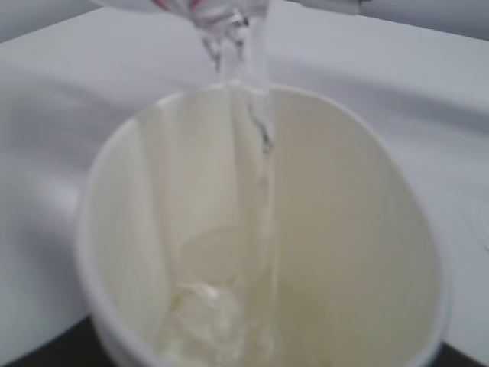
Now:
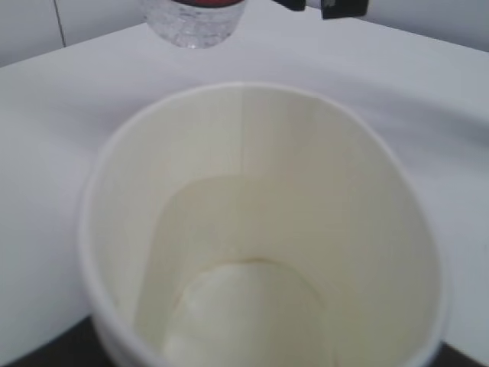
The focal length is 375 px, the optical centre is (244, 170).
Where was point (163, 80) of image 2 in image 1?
[93, 76]
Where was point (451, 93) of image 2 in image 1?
[384, 69]
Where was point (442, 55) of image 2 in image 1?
[376, 32]
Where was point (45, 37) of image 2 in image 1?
out of view
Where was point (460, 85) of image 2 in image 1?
[392, 60]
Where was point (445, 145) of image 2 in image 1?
[379, 120]
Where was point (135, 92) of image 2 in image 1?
[62, 91]
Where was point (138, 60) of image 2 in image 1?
[65, 56]
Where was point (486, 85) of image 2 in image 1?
[417, 58]
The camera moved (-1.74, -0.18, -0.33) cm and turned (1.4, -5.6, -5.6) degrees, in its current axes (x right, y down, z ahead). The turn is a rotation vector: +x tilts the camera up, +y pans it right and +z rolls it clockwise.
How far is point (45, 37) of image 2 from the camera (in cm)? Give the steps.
Match in image 1: out of view, so can't triangulate
Depth by eye ≈ 39.9 cm
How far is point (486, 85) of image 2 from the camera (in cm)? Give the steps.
Match in image 1: (417, 58)
Lens distortion: small
With the camera's turn undone = (417, 58) rotated by (-1.4, 5.6, 5.6) degrees = (473, 82)
Parallax in x = 473 - 486 = -13 px
Pixels from centre = 473 - 244 = 229 px
Depth = (focal length · move right - pixels from centre · move ahead) / parallax = (375 · (-1.74) - 229 · (-0.33)) / (-13) = (-652.5 - (-75.57)) / (-13) = -576.93 / (-13) = 44.4 cm
